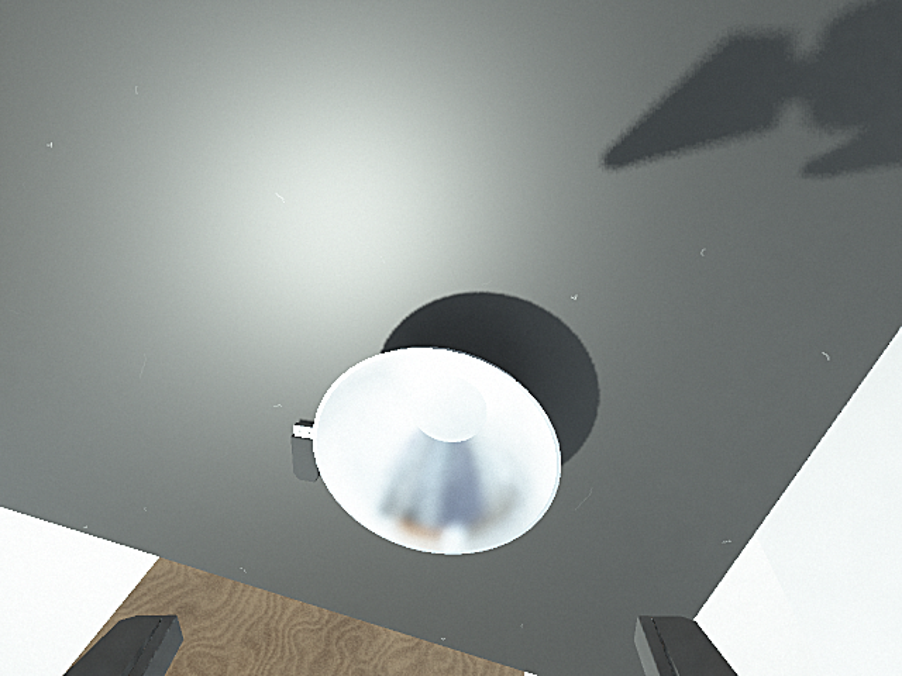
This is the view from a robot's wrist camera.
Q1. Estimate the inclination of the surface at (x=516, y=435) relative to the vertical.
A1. 43°

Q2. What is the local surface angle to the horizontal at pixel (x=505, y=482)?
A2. 50°

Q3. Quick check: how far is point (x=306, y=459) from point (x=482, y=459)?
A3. 5 inches

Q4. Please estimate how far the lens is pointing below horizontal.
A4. 64°

